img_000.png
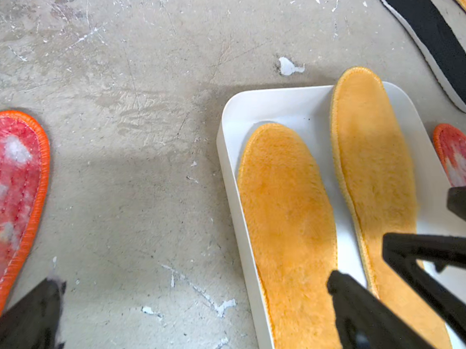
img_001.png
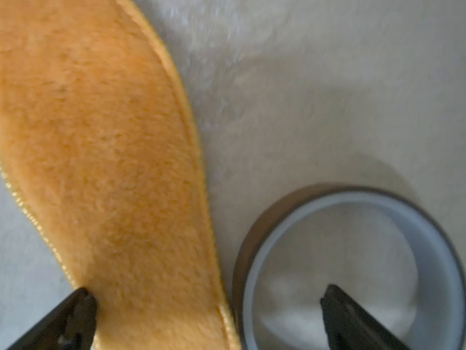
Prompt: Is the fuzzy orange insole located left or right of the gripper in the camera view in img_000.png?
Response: Right

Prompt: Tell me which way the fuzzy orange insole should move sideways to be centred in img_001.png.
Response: Right

